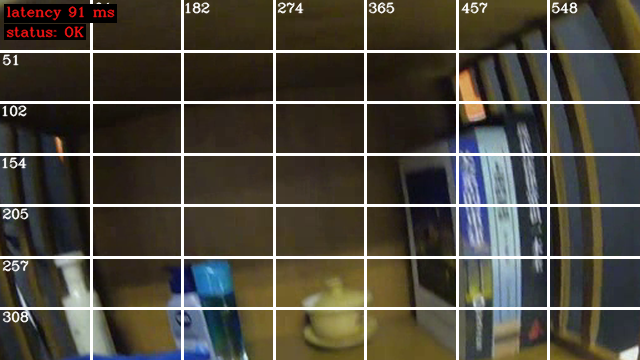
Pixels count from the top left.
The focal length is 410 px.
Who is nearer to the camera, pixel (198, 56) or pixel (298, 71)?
pixel (198, 56)
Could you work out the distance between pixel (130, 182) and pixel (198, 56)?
approximately 24.6 centimeters
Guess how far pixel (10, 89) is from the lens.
approximately 28.6 centimeters
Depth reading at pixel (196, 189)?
approximately 51.8 centimeters
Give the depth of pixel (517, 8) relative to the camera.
approximately 30.3 centimeters
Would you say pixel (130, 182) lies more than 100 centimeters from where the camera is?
no
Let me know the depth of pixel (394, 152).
approximately 54.6 centimeters
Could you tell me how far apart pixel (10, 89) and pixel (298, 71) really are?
approximately 30.8 centimeters
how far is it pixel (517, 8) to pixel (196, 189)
approximately 44.5 centimeters
